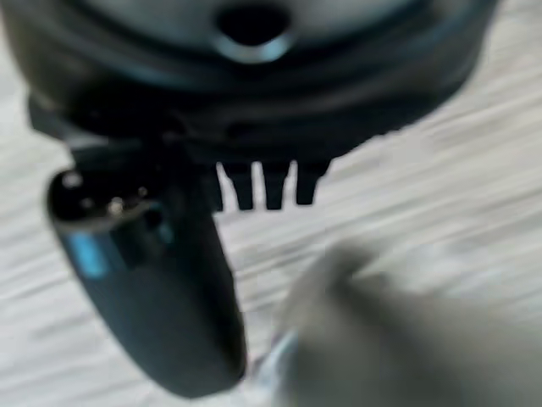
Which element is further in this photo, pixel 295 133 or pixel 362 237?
pixel 362 237

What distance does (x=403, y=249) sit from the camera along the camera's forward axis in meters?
0.278

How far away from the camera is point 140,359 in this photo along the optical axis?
7.4 centimetres

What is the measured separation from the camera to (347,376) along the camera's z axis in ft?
0.476

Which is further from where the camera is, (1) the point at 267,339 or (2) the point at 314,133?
(1) the point at 267,339

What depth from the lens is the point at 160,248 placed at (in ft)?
0.198

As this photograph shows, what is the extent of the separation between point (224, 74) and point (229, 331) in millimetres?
70

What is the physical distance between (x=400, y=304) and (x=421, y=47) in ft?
0.532

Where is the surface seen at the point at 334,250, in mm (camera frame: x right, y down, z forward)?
(73, 44, 293)

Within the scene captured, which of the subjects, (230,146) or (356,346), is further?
(356,346)

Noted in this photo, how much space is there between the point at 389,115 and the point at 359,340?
140mm

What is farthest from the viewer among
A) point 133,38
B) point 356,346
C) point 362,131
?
point 356,346

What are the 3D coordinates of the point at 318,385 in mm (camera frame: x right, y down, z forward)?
(27, 97, 143)

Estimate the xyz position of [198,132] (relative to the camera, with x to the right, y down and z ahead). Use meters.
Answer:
(-0.017, -0.019, 0.060)

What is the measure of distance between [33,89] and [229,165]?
0.177 feet

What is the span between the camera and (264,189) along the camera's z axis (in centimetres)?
12.6

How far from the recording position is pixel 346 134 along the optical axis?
2.58 inches

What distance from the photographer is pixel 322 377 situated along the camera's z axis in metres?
0.145

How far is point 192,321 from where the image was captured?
7.2cm

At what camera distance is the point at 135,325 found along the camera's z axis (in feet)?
0.220

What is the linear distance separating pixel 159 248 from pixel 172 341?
0.098ft

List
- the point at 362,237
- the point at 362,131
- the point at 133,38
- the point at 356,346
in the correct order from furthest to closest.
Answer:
the point at 362,237 > the point at 356,346 > the point at 362,131 > the point at 133,38

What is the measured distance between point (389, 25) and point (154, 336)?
8.8 centimetres
